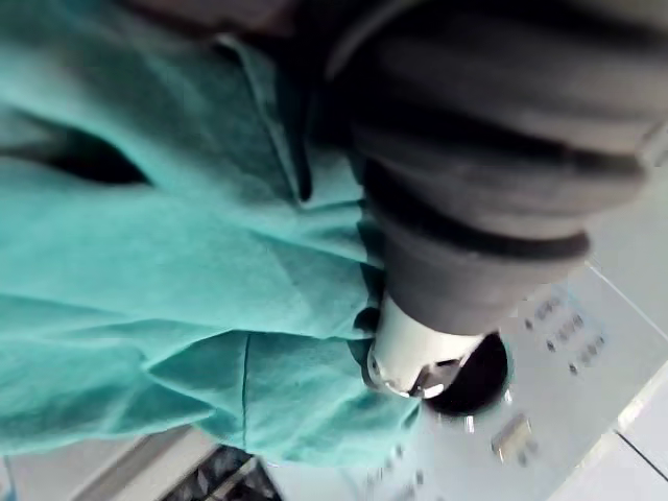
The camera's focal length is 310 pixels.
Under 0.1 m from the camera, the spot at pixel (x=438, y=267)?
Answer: yes
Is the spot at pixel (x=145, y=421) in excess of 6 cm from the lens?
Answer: yes
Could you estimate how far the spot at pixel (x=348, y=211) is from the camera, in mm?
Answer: ~79 mm
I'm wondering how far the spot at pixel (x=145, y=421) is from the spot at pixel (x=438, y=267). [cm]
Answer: ~11.2 cm
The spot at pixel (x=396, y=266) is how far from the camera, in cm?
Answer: ~7.3 cm
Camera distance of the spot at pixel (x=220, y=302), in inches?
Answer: ~3.1 in
